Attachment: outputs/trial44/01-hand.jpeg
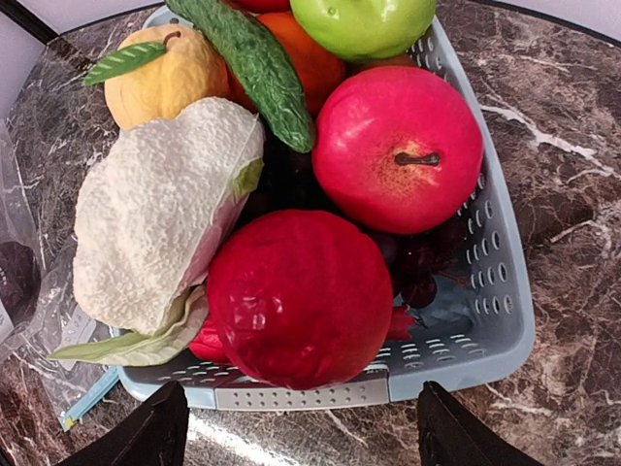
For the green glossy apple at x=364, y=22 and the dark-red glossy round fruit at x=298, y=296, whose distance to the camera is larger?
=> green glossy apple
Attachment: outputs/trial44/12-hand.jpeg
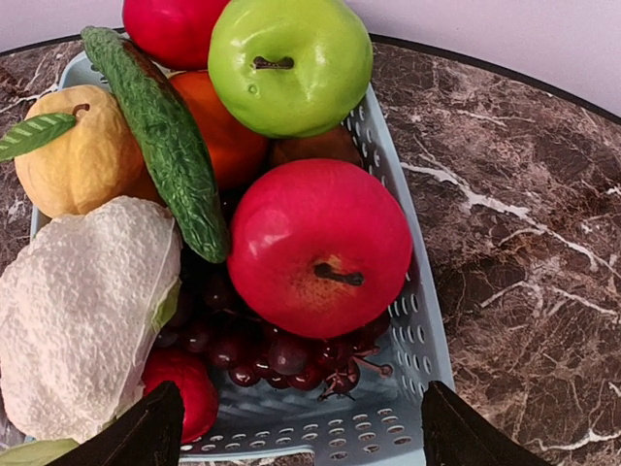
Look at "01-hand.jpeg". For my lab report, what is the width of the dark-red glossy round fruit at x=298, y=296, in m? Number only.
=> 0.066
